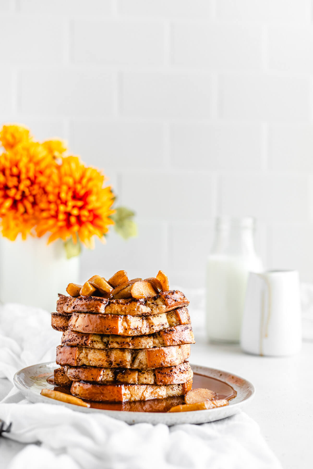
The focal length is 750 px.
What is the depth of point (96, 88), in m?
1.336
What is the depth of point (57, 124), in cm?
134.4
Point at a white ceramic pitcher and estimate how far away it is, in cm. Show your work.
Location: (272, 314)
Edge pixels: (269, 355), (276, 270)
Size in the image = √((276 − 269)² + (355 − 270)²) = 85 px
True size ≈ 10.3 cm
Depth = focal length × true size ÷ size in the image = 750 × 10.3 ÷ 85 = 90.9 cm
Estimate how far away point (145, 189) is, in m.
1.347
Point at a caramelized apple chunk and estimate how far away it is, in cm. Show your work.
Location: (200, 405)
Edge pixels: (168, 410), (228, 402)
Size in the image = √((228 − 168)² + (410 − 402)²) = 61 px
True size ≈ 4.8 cm
Depth = focal length × true size ÷ size in the image = 750 × 4.8 ÷ 61 = 59.0 cm
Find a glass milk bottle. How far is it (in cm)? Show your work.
Location: (229, 276)
Edge pixels: (220, 341), (238, 218)
Size in the image = √((238 − 220)² + (341 − 218)²) = 124 px
True size ≈ 16.4 cm
Depth = focal length × true size ÷ size in the image = 750 × 16.4 ÷ 124 = 99.2 cm
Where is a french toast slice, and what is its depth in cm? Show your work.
Location: (122, 357)
Edge pixels: (56, 357), (188, 356)
Size in the image = √((188 − 56)² + (357 − 356)²) = 132 px
True size ≈ 11.3 cm
Depth = focal length × true size ÷ size in the image = 750 × 11.3 ÷ 132 = 64.2 cm
